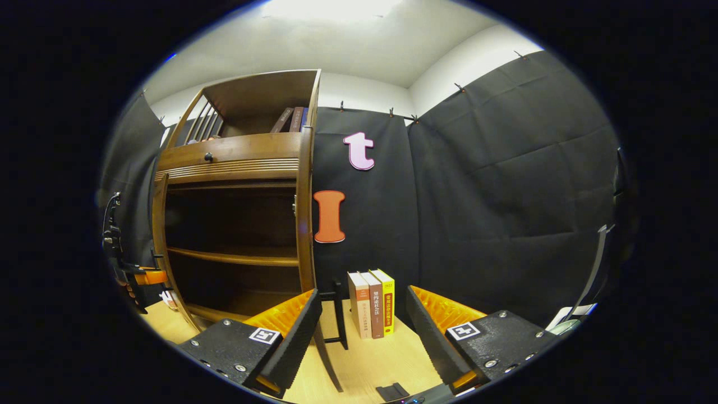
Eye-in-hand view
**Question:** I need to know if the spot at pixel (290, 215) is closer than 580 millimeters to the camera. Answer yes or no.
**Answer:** No.

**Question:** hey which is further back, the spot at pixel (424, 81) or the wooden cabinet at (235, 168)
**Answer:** The spot at pixel (424, 81).

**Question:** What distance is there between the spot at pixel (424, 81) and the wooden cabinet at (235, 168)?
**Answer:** 2682 millimeters.

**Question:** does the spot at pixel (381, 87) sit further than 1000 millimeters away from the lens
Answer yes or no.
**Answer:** Yes.

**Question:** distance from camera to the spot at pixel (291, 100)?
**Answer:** 714 millimeters.

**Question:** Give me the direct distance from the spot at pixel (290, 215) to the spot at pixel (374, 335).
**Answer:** 690 millimeters.

